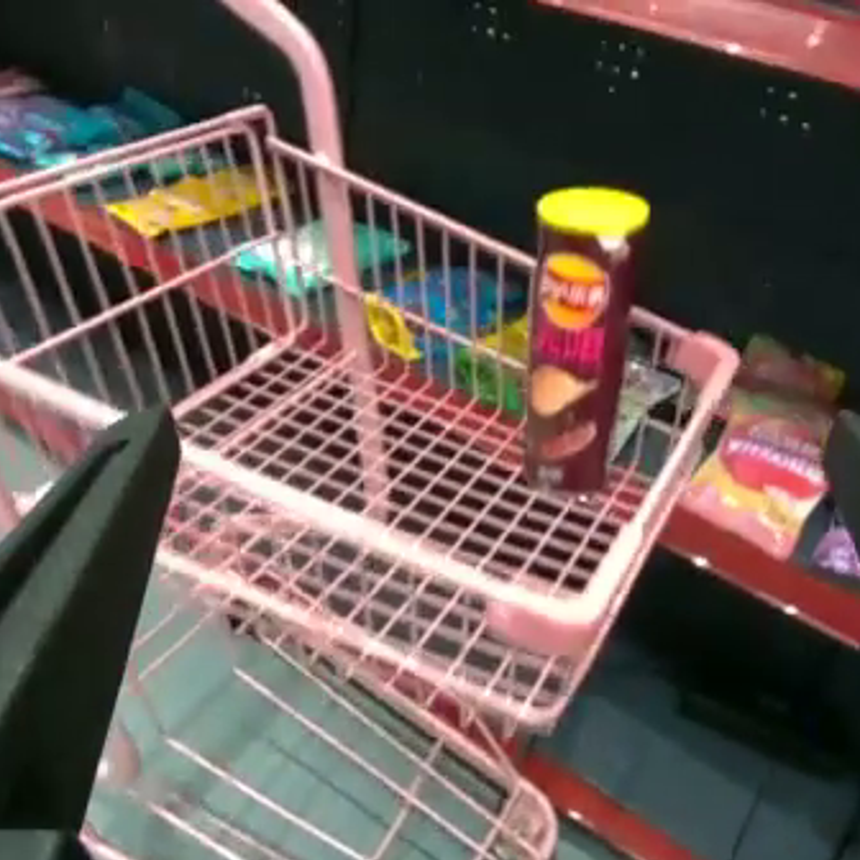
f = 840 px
The can seen at 579,334 has a depth from the camera of 21.4 in.
Physically, the can seen at 579,334 is about 8.2 in in length.
The can seen at 579,334 is roughly 2.5 in across.
